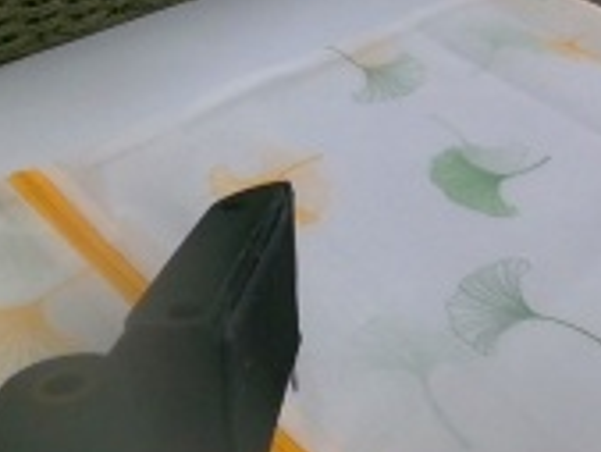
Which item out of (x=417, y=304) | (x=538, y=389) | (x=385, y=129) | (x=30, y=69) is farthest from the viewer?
(x=30, y=69)

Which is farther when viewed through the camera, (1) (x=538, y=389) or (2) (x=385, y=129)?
(2) (x=385, y=129)

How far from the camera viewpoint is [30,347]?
0.30 meters

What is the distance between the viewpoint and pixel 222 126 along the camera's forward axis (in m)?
0.40

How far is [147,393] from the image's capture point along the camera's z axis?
0.245ft

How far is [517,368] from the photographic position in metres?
0.28

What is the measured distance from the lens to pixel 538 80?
1.401 feet

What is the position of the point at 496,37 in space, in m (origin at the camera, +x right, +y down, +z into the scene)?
(0.121, -0.117, 0.463)

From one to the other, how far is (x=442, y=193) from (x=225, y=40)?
0.18 metres

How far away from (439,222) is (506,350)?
7.5cm

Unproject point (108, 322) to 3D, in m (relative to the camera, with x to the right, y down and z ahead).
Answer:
(-0.070, 0.036, 0.306)

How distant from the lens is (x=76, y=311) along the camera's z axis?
311 millimetres

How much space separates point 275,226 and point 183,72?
0.36 metres

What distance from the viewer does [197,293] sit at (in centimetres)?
7.9

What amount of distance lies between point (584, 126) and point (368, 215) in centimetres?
13.7

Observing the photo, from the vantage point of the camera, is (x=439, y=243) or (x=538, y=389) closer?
(x=538, y=389)

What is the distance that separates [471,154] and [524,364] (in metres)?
0.13

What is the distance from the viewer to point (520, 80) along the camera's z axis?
427mm

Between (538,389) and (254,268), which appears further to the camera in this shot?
(538,389)

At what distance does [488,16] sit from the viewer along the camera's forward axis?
0.48 m

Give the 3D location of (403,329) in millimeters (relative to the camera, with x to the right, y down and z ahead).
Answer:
(40, 39, 296)

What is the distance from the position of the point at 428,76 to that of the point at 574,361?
0.21 m

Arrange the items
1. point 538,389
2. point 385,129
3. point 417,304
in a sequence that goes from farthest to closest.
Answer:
1. point 385,129
2. point 417,304
3. point 538,389
